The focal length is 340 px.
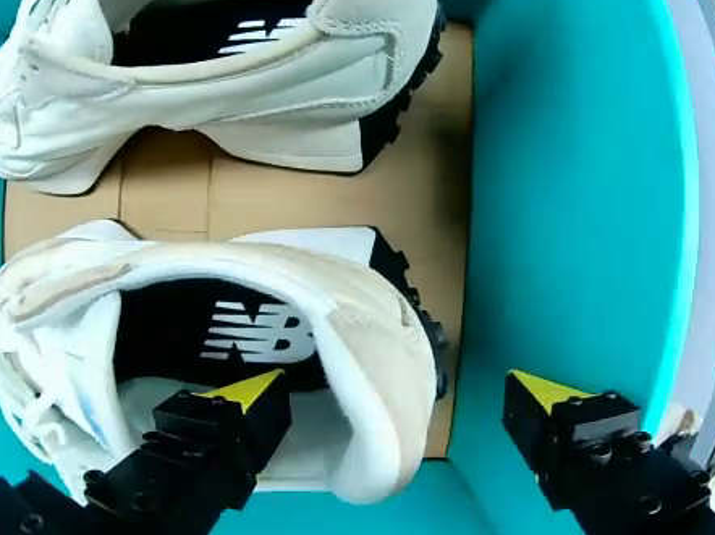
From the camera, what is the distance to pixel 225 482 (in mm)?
63

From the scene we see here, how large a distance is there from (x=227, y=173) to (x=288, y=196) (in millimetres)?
37

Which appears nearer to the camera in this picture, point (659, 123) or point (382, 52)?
point (659, 123)

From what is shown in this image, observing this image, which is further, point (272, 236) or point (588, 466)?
point (272, 236)

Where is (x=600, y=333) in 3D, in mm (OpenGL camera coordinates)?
(71, -21, -81)

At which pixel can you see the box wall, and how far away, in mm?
(563, 92), 93 mm

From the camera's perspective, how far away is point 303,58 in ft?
0.276

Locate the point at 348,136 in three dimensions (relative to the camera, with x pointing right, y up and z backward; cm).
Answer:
(-0.5, 5.7, -14.3)

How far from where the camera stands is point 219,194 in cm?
17.1

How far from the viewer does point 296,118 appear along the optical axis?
12.0 centimetres

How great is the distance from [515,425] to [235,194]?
0.165m

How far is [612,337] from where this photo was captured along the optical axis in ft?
0.250

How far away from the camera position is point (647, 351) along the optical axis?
0.062 metres

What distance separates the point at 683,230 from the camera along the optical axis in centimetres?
5.2

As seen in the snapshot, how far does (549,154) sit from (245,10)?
0.149 m

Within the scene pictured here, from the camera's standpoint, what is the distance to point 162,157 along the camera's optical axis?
0.166 meters

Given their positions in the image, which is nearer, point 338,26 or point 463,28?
point 338,26

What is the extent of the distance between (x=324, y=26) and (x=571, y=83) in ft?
0.277
